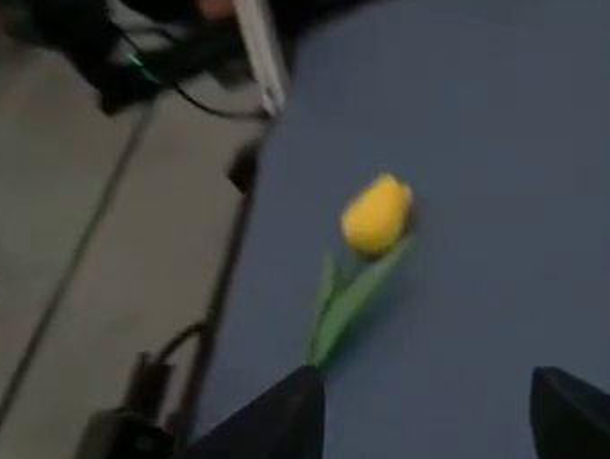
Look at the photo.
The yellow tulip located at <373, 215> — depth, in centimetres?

33.1

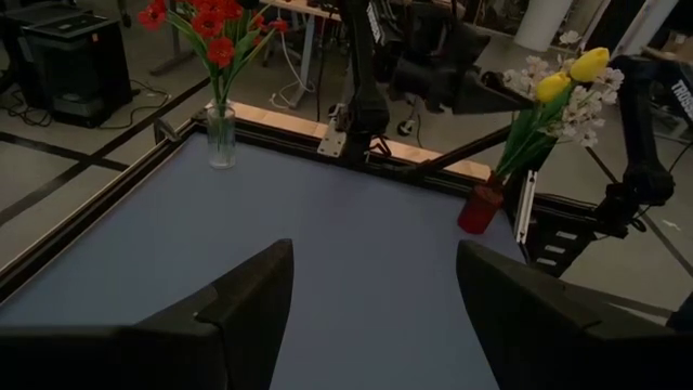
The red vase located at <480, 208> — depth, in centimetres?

66.2

